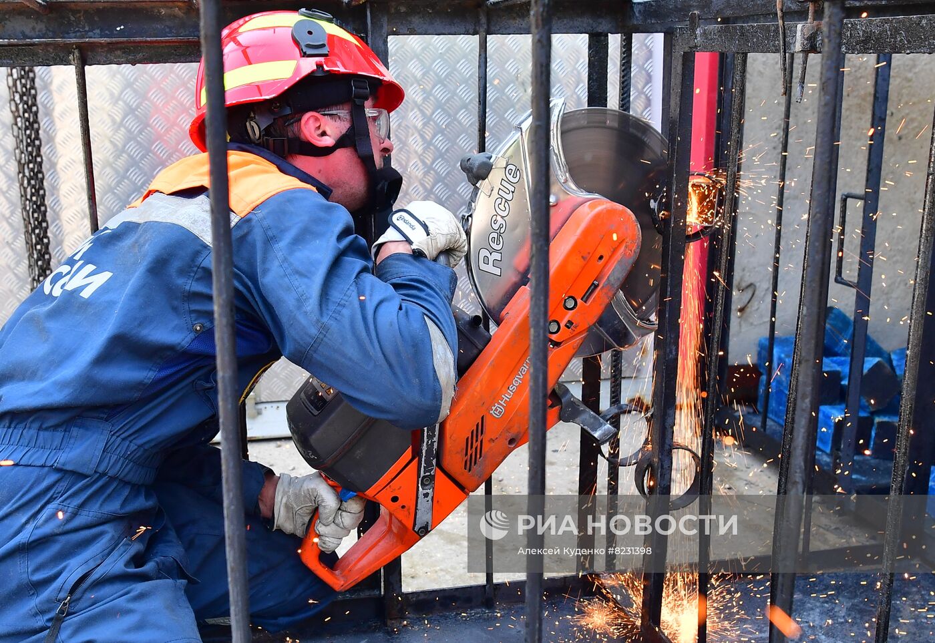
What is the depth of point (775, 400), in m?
4.496
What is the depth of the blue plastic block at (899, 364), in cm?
406.6
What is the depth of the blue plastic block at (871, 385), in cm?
387.1
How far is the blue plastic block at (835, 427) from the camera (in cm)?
401.2
